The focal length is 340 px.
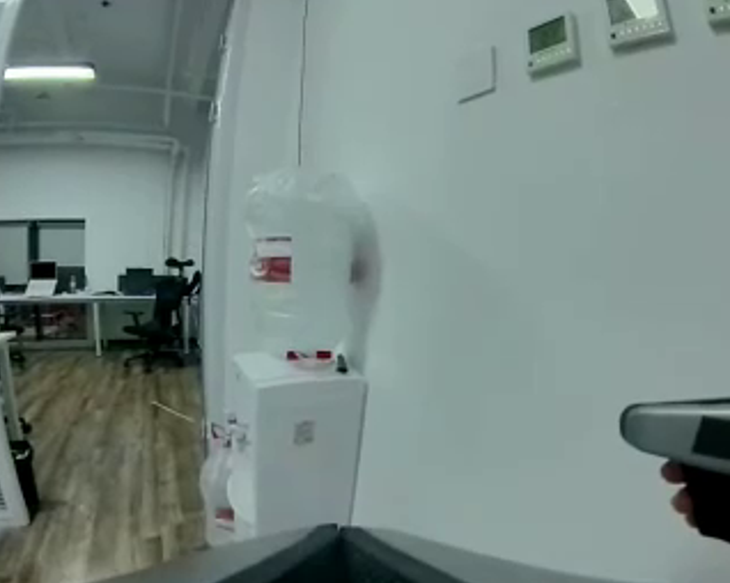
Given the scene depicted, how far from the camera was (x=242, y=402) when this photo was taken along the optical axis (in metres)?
0.76

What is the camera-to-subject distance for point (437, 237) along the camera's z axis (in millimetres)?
666

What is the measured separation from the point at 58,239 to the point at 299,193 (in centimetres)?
449.3

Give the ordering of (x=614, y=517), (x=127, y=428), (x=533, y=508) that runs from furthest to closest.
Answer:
(x=127, y=428)
(x=533, y=508)
(x=614, y=517)

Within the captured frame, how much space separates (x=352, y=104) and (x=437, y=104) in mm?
365

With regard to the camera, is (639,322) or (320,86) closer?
(639,322)

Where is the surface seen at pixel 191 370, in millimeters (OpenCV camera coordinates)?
(-1804, 785, 3278)

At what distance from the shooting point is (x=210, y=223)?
1.29 meters

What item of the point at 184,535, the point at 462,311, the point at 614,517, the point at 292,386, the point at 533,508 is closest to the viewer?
the point at 614,517

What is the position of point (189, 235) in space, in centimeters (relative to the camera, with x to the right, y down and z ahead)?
(-211.5, -74.4, 397.6)

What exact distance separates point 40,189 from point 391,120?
458.3 centimetres

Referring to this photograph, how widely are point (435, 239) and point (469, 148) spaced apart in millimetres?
177

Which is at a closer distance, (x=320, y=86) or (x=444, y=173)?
(x=444, y=173)

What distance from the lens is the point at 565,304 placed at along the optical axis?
0.45 metres

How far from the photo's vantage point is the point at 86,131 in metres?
3.29

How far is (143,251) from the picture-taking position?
378.4 cm

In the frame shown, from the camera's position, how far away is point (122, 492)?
1.26 meters

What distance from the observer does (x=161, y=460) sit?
161.1 centimetres

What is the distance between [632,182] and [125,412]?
9.596 ft

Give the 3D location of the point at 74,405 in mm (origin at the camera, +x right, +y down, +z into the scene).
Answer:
(-2266, 804, 2079)

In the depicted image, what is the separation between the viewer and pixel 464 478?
548 mm

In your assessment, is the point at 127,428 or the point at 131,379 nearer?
the point at 127,428

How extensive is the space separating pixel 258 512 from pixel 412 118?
967 millimetres
